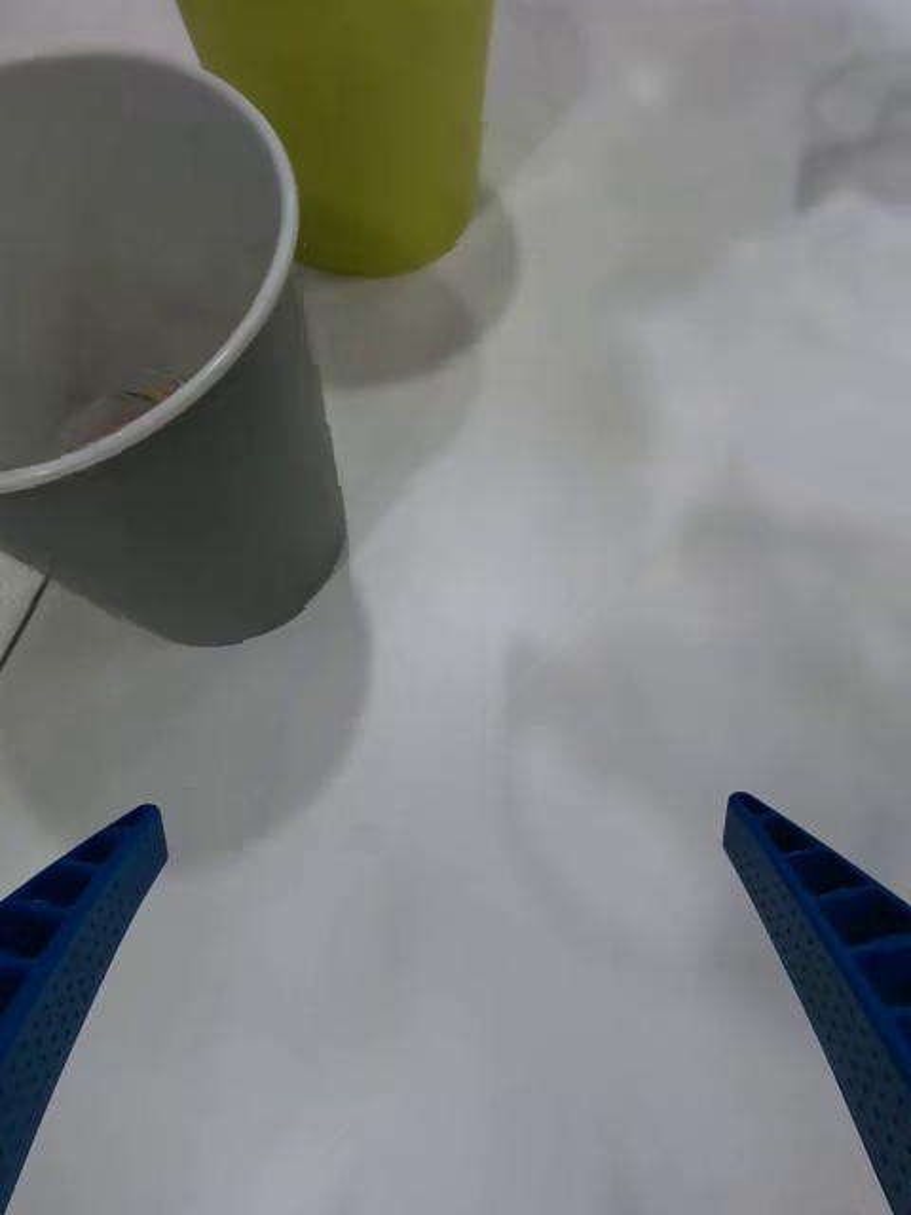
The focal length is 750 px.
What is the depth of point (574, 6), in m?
0.631
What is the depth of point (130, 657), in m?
0.448
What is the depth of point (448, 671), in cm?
43.2
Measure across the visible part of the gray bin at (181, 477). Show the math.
Physical span ≈ 26.9 cm
Edge pixels: (172, 65), (172, 640)
Span in the image = 640 - 65 = 575 px
